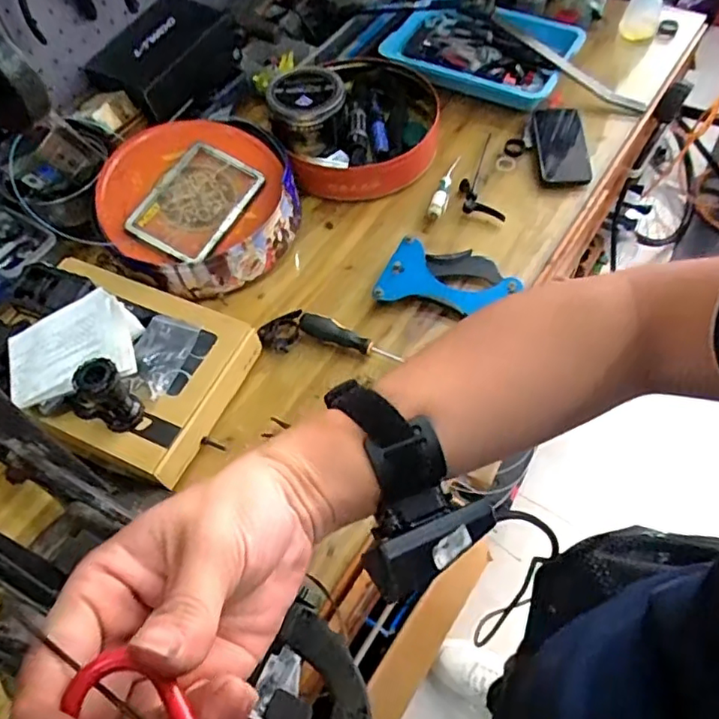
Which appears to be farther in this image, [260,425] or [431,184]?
[431,184]

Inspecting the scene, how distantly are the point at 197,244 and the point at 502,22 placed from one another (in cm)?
67.6

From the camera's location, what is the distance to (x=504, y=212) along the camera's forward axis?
0.91 m

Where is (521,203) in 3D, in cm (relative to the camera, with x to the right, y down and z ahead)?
(25.3, -24.3, 92.0)

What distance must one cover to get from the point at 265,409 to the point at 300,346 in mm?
100

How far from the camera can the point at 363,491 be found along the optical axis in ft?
0.93

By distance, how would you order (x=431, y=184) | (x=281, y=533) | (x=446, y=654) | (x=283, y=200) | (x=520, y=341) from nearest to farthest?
(x=281, y=533) < (x=520, y=341) < (x=283, y=200) < (x=431, y=184) < (x=446, y=654)

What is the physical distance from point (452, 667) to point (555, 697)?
1.00 metres

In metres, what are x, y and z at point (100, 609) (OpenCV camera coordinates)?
(-0.092, 0.089, 0.211)

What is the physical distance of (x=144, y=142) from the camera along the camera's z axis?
85.2cm

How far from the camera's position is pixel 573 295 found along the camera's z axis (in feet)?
1.06

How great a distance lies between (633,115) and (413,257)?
56.2 centimetres

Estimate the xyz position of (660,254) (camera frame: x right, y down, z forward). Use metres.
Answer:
(0.939, -0.330, 1.846)

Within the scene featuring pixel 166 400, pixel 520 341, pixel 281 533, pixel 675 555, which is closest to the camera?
pixel 281 533

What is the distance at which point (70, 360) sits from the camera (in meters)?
0.68

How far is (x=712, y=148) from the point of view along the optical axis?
2.04 meters

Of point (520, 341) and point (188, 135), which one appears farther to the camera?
point (188, 135)

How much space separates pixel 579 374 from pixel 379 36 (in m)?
0.95

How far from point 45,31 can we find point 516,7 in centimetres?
80.1

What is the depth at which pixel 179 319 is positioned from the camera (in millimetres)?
764

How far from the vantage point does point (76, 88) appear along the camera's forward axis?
37.18 inches

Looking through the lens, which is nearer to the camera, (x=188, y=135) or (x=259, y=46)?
(x=188, y=135)

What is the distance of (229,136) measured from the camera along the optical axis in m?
0.90
